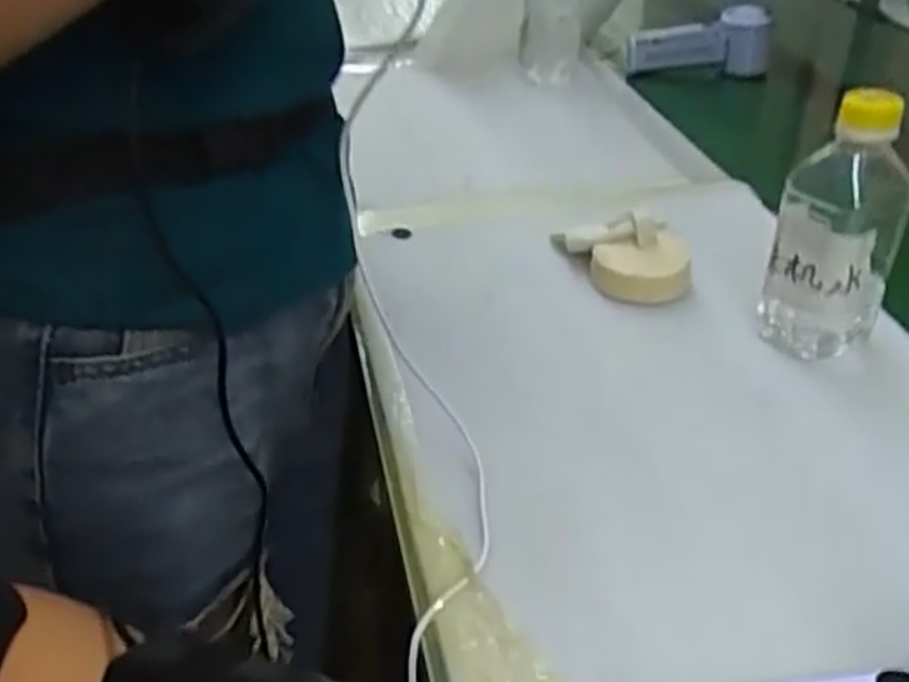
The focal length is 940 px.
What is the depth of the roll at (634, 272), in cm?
63.0
